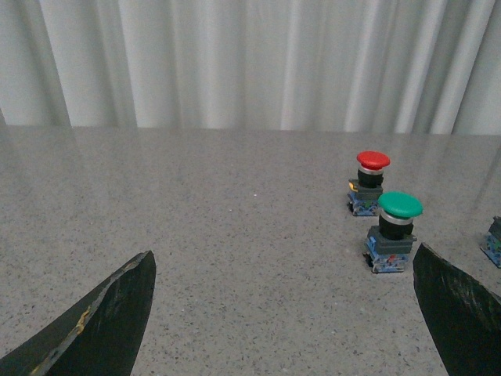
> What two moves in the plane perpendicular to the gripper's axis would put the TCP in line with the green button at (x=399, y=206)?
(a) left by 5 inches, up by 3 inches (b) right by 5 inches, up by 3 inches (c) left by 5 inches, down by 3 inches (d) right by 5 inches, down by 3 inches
d
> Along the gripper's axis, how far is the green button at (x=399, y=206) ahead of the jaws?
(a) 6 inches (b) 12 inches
a
